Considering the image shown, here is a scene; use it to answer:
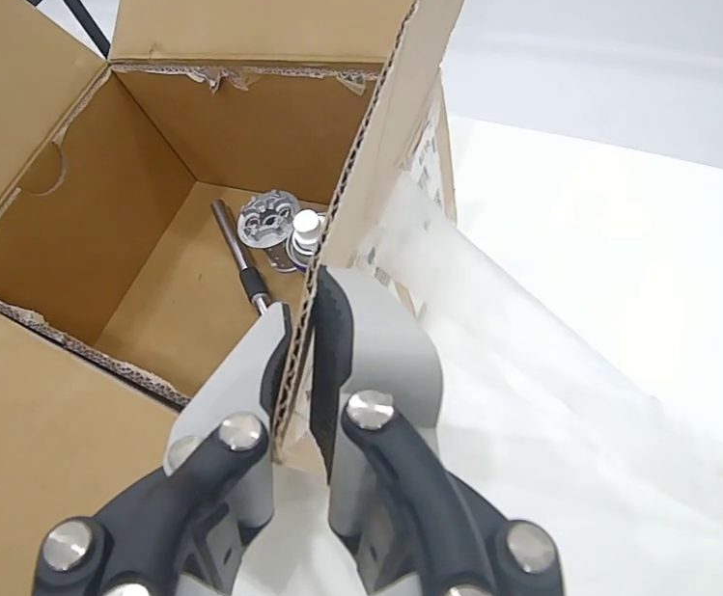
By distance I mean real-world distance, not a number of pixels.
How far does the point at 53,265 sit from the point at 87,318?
0.064 meters

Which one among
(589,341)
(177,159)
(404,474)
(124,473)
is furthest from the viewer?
(177,159)

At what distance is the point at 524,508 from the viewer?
0.308 m

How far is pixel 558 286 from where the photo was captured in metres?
0.367

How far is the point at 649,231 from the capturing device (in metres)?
0.373

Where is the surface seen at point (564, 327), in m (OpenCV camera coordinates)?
(0.146, 0.025, 0.354)

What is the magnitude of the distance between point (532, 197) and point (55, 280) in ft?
1.386

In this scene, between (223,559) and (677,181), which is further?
(677,181)

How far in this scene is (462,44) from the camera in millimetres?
1453

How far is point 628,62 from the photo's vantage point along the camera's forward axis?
1281 millimetres

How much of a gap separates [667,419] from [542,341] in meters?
0.089

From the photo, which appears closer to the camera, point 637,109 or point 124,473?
point 124,473

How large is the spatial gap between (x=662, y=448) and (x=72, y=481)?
0.333m

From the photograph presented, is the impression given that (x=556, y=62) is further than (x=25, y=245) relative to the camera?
Yes

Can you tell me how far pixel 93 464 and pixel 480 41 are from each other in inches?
62.71

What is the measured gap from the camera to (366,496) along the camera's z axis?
3.28 inches

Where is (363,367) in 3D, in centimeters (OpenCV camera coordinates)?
(0.0, 1.5, 9.0)

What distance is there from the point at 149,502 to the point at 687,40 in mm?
1677

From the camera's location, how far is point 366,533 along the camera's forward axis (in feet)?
0.285

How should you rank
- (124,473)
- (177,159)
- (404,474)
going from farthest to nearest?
(177,159) > (124,473) > (404,474)

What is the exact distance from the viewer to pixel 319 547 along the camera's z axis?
324 mm

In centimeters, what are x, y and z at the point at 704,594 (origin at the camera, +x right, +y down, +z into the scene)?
(19.1, 16.7, 27.0)

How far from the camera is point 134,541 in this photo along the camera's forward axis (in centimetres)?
6.4
